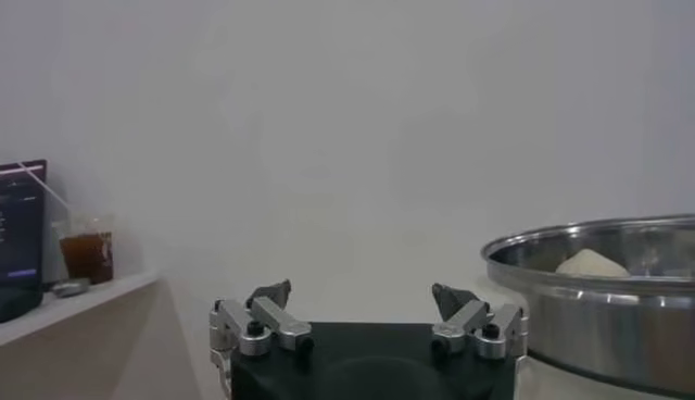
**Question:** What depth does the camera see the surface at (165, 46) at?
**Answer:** 676 millimeters.

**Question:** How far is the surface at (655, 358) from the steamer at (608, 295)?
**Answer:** 43 millimeters.

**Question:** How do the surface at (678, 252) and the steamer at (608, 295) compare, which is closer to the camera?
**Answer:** The steamer at (608, 295).

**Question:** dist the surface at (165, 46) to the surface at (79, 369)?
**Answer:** 663 millimeters.

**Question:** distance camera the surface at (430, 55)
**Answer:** 650 millimeters.

